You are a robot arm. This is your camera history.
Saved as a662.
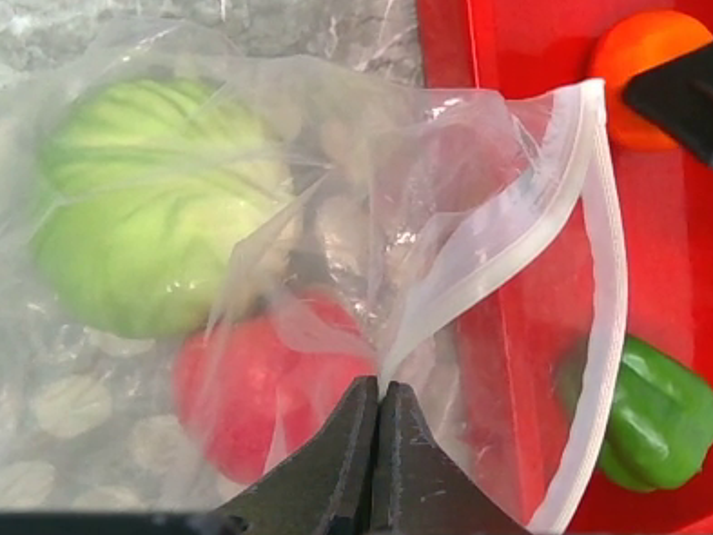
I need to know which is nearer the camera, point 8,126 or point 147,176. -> point 147,176
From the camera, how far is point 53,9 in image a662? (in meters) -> 0.307
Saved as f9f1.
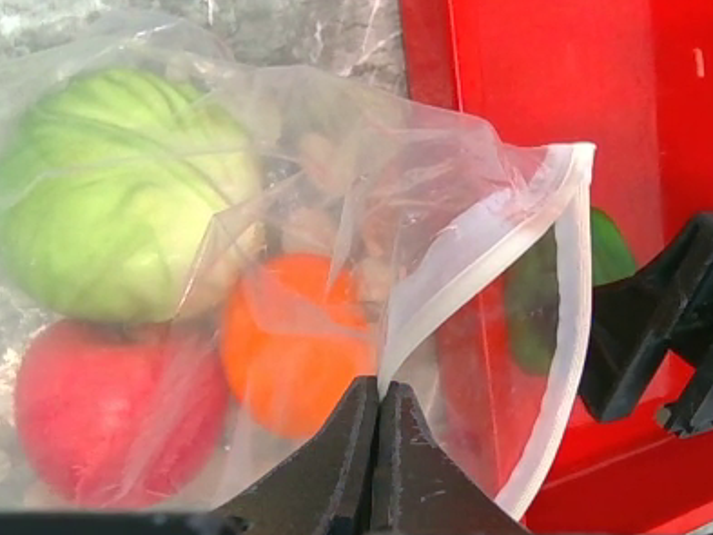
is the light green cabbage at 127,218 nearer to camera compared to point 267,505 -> no
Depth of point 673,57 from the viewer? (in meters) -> 0.455
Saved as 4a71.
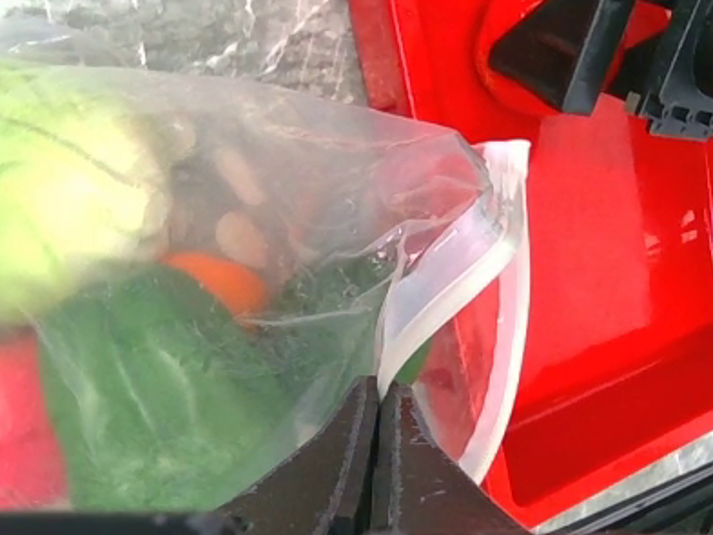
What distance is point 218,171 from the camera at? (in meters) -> 0.346
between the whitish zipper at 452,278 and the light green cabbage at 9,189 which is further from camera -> light green cabbage
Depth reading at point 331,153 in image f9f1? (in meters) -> 0.350
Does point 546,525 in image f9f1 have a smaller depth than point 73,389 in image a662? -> no
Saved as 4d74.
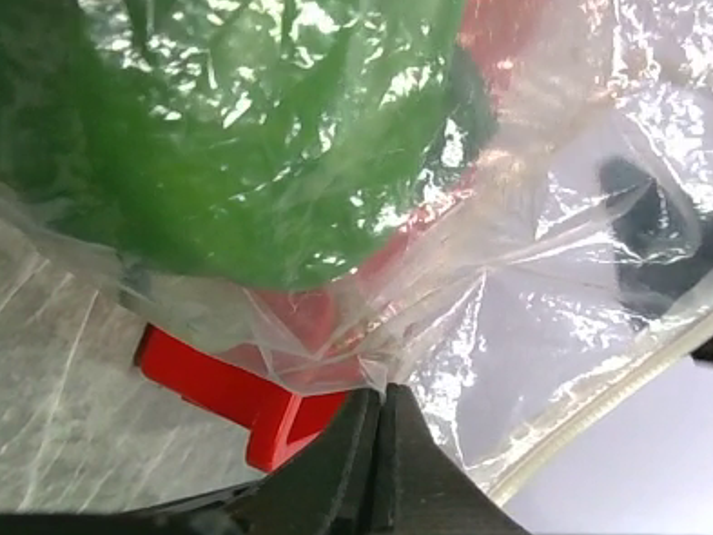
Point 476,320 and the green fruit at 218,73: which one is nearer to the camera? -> green fruit at 218,73
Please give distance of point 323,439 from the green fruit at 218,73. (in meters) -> 0.055
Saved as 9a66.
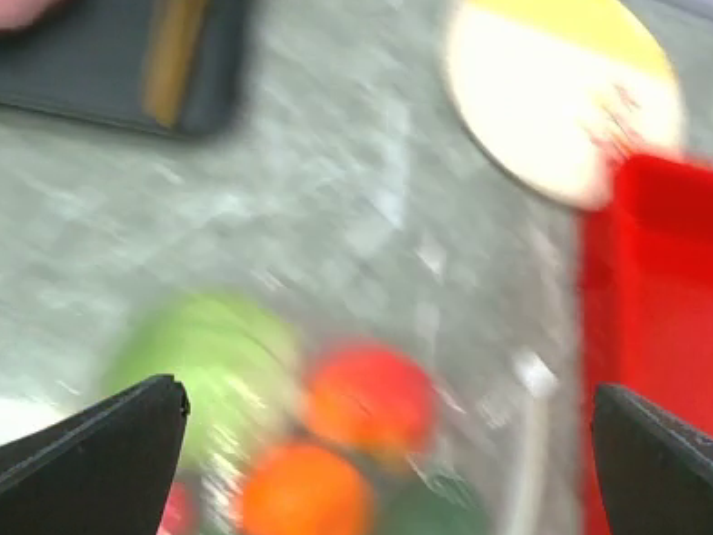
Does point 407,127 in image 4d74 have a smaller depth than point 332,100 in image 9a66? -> yes
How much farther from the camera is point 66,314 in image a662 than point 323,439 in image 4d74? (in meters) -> 0.205
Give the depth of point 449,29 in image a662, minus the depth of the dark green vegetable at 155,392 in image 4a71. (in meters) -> 0.079
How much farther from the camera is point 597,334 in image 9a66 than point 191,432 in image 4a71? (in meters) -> 0.212
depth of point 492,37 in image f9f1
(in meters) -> 0.398
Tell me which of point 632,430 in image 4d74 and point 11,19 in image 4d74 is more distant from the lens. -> point 632,430 in image 4d74
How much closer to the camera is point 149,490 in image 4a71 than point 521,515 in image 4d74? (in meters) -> 0.530
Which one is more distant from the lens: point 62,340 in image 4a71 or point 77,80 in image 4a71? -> point 77,80 in image 4a71
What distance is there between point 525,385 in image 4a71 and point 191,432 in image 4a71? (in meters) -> 0.247
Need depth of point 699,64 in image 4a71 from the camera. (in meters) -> 0.292
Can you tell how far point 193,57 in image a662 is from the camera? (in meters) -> 0.329
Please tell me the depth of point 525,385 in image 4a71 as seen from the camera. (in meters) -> 0.434
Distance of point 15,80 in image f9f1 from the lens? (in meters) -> 0.308
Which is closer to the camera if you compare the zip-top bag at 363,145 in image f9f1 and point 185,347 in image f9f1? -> point 185,347 in image f9f1
